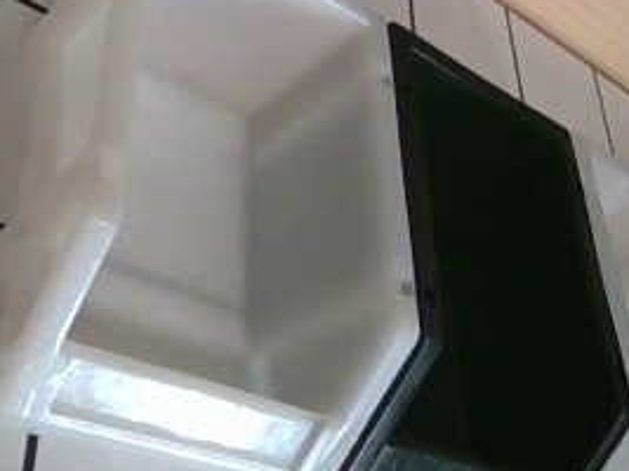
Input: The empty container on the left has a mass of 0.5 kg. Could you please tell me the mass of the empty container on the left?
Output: 0.5 kg
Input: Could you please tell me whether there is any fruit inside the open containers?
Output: No, there isn't.
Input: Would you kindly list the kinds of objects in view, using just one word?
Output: Bins
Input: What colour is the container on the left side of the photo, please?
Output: The container on the left is white.
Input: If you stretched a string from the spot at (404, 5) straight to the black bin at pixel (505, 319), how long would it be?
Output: 21.3 centimetres
